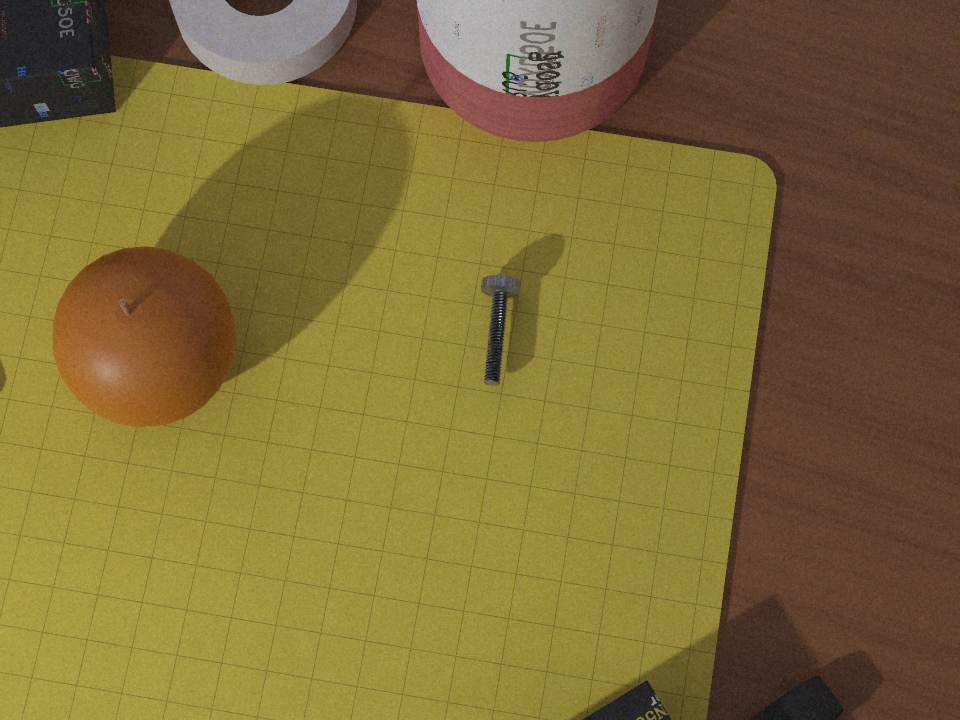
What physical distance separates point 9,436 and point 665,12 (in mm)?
294

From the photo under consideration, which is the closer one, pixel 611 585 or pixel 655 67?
pixel 611 585

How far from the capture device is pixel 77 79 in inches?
24.88

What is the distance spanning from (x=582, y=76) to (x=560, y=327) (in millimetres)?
92

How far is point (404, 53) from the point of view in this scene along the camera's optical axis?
672 mm

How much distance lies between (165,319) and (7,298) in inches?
3.66

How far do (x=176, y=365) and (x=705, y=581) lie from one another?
198 mm

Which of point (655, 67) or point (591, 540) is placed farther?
point (655, 67)

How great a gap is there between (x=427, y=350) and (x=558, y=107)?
10.0 cm

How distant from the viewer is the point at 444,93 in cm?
65.6

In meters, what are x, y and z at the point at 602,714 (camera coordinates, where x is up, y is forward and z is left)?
(-0.116, 0.573, -0.040)

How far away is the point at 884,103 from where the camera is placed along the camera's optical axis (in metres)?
0.666

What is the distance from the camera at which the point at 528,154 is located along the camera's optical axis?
2.158ft

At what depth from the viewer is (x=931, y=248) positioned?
649 millimetres

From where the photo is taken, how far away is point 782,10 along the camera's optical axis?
26.64 inches

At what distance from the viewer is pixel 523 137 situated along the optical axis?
0.656 m

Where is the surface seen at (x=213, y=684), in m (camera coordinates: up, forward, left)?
(-0.112, 0.603, 0.092)

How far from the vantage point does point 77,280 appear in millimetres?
594

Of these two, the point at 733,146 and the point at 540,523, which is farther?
the point at 733,146

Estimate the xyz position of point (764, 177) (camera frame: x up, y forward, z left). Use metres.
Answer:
(0.068, 0.655, -0.107)
